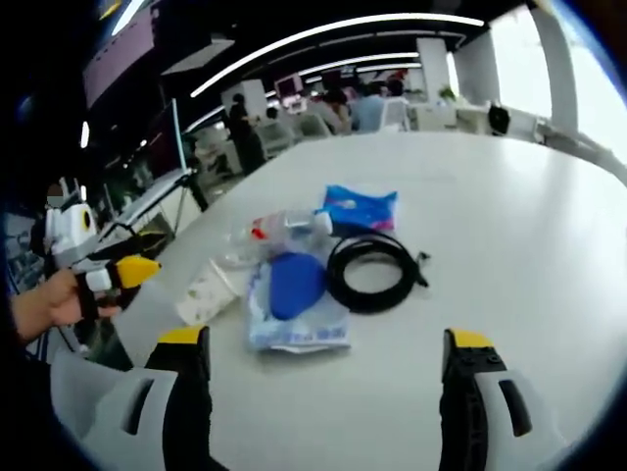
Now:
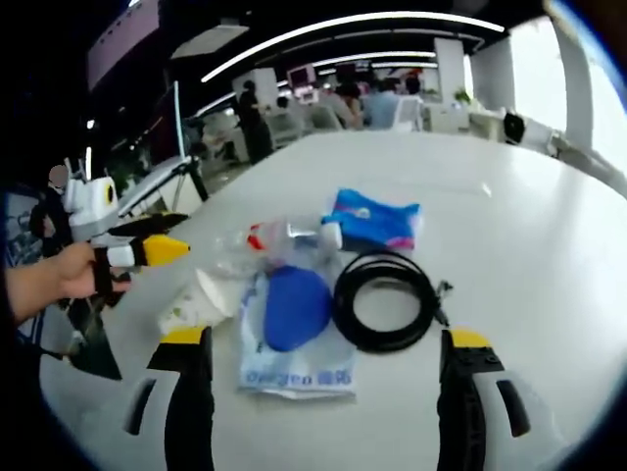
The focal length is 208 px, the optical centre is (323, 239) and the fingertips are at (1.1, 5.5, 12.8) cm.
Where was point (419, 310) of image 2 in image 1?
[401, 276]
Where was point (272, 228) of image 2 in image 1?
[273, 220]
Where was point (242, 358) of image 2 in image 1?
[251, 327]
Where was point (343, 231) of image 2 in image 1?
[333, 219]
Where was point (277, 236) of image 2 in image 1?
[277, 227]
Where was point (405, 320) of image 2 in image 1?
[389, 284]
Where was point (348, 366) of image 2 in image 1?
[342, 325]
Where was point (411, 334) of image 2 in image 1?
[395, 294]
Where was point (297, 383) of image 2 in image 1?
[299, 340]
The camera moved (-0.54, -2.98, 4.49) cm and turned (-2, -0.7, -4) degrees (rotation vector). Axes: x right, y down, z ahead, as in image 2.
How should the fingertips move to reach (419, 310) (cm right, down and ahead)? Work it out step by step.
Same point in image 1: (401, 276)
Lens distortion: too large to triangulate
Estimated depth ≈ 18.3 cm
Right of the camera ≈ 9.6 cm
Down from the camera ≈ 7.1 cm
From the fingertips = (right, down, depth) - fingertips = (9.6, 7.1, 18.3) - (1.1, 5.5, 12.8) = (8.5, 1.6, 5.5) cm
Is that point where the fingertips would close? no
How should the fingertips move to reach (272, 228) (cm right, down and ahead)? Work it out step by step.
Same point in image 1: (273, 220)
Lens distortion: small
Corrected for the turn = (273, 220) rotated by (2, 0.7, 4) degrees = (277, 209)
Parallax in y = 209 - 228 = -19 px
Pixels from centre = 209 - 239 = -30 px
Depth = (focal length × move down - pixels from centre × move ahead) / parallax = (208 × (-2.98) - (-30) × 4.49) / (-19) = (-619.84 - (-134.7)) / (-19) = -485.14 / (-19) = 25.5 cm
Right of the camera ≈ -6.4 cm
Down from the camera ≈ -1.4 cm
From the fingertips = (right, down, depth) - fingertips = (-6.4, -1.4, 25.5) - (1.1, 5.5, 12.8) = (-7.5, -6.9, 12.7) cm
Is that point where the fingertips would close? no
